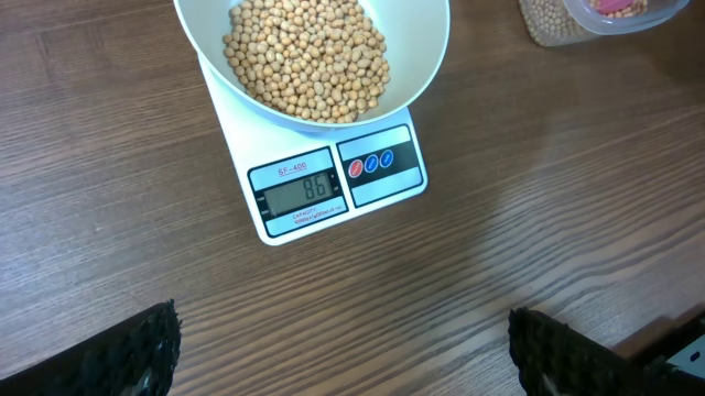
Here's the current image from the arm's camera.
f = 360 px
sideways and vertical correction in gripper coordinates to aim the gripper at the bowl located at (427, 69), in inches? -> 1.9 inches to the right, 1.8 inches up
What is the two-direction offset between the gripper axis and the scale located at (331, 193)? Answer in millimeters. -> 18 millimeters to the left, 51 millimeters down
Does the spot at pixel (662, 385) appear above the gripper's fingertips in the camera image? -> No
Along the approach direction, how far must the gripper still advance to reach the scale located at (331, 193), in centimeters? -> Roughly 19.1 centimeters
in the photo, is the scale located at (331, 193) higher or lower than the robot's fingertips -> Higher
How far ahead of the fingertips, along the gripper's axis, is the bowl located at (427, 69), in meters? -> Roughly 0.175 meters
